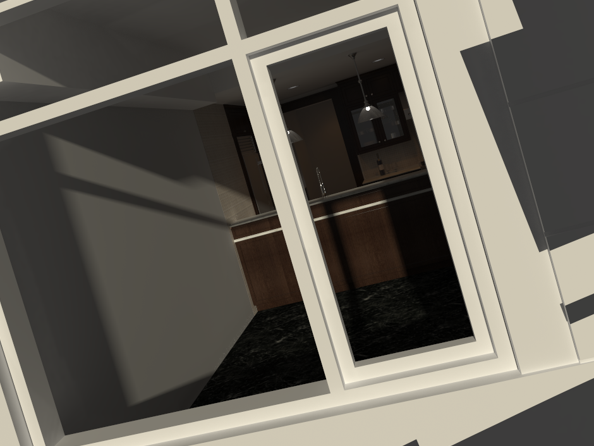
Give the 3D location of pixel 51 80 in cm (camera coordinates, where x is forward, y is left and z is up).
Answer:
(320, 144, 83)

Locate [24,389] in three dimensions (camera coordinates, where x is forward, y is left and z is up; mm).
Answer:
(2797, 1330, -808)

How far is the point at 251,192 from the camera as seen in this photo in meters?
7.76

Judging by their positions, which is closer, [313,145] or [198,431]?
[198,431]

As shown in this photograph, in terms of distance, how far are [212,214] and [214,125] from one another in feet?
4.56

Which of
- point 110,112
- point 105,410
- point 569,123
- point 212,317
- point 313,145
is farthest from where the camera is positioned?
point 313,145

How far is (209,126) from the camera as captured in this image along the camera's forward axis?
22.1 feet

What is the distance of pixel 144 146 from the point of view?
4877mm

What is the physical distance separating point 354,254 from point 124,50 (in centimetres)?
339

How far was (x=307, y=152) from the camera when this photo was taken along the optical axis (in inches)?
510

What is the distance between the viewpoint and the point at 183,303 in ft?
16.1

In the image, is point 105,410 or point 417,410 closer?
point 417,410

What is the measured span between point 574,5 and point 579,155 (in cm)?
58

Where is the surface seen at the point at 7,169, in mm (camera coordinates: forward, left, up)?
(3130, 1641, 301)

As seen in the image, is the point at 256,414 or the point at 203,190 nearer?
the point at 256,414

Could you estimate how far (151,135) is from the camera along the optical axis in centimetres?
507

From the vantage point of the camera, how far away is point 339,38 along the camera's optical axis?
7.70ft

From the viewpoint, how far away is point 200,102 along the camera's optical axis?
5864 mm

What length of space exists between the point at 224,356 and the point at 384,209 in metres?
2.32

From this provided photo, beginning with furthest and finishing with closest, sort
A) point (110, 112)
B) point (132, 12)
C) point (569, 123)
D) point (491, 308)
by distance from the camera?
point (110, 112) → point (132, 12) → point (491, 308) → point (569, 123)

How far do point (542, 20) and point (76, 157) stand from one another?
3.03 metres

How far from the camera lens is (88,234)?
3.76 metres

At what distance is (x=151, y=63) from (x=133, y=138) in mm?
670
